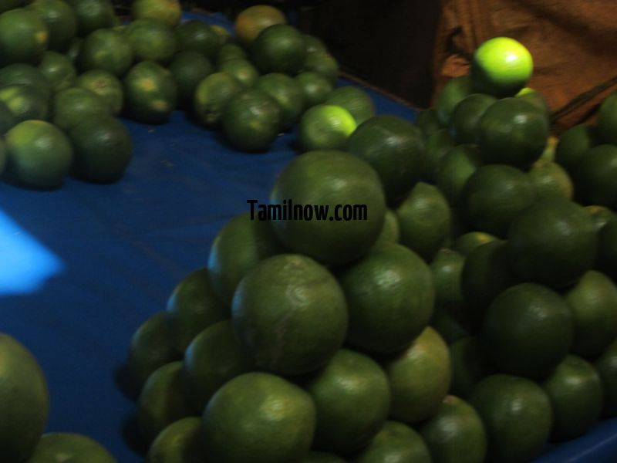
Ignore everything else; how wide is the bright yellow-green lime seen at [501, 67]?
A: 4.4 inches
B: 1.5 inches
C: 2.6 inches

C: 2.6 inches

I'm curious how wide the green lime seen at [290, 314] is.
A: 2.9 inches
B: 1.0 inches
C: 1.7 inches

A: 2.9 inches

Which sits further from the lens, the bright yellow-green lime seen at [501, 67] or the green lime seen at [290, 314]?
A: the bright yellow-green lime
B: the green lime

A: the bright yellow-green lime

